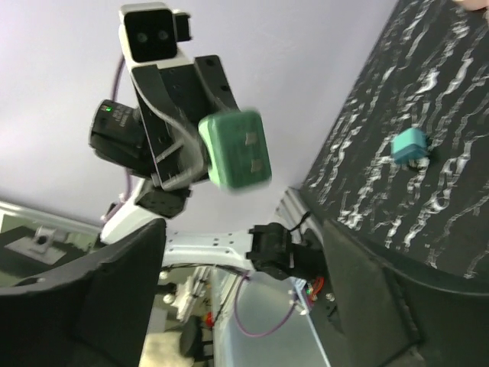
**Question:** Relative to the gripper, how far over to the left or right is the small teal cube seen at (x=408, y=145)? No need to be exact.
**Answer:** Right 0.24 meters

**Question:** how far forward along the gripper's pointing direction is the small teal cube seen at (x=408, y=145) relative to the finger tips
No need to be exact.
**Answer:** 0.25 meters

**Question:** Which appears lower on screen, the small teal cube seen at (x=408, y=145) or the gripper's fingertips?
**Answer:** The gripper's fingertips

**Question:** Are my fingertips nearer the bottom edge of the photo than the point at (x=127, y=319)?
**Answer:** No

